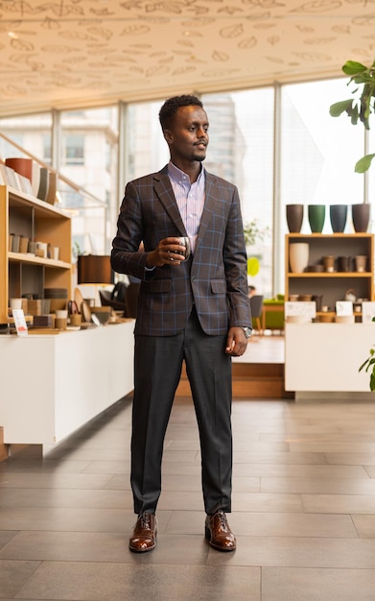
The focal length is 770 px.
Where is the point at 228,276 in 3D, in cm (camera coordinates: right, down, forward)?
(14, -8, 269)

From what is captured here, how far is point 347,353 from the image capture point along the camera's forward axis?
6434mm

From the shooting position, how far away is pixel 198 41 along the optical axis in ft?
36.5

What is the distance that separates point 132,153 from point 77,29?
393cm

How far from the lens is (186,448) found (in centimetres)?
443

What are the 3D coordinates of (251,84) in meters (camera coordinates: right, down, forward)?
(1.13, -3.79, 13.60)

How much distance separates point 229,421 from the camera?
8.84 ft

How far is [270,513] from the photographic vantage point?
10.2 ft

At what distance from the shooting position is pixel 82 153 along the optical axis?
14.7m

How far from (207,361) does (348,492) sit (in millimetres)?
1223

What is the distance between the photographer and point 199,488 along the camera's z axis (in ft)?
11.5

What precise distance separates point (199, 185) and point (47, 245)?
3.12 meters

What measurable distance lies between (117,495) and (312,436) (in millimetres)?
1834

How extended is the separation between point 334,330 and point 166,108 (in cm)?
418

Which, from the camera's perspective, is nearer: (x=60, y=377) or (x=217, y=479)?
(x=217, y=479)

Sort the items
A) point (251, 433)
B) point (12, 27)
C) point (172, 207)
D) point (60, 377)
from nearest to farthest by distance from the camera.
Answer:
point (172, 207), point (60, 377), point (251, 433), point (12, 27)

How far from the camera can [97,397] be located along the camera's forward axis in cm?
507

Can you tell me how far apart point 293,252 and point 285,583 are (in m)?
4.65

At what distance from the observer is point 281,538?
2756 mm

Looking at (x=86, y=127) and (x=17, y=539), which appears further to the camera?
(x=86, y=127)

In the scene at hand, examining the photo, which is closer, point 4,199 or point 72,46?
point 4,199

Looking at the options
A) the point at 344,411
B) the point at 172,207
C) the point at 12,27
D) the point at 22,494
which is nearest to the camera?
the point at 172,207

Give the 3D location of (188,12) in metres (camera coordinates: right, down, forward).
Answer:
(0.01, -3.71, 9.95)
